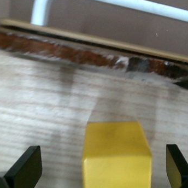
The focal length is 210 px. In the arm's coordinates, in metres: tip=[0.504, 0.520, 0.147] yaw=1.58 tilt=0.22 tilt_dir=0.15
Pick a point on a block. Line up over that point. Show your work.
Block: at (117, 161)
Going straight down, the gripper lands at: (104, 148)
Offset right in the picture ~ 0.010 m
Offset up in the picture ~ 0.008 m, ignoring height (the point only appears below the landing spot because of the viewpoint)
Picture right, in the arm's axes = (cos(yaw), sin(yaw)) = (cos(1.58), sin(1.58)) = (-0.009, 1.000)
Picture up, in the arm's axes = (-sin(yaw), cos(yaw)) = (-1.000, -0.009)
Move = offset right * picture right + offset up * picture up = 0.010 * (-0.009, 1.000) + 0.008 * (-1.000, -0.009) = (-0.008, 0.010) m
Target = tip + move = (0.504, 0.520) + (-0.008, 0.010) = (0.496, 0.530) m
Length of the move = sqrt((-0.008)**2 + 0.010**2) = 0.013 m
Already lined up (within 0.02 m)? 0.013 < 0.02, so yes
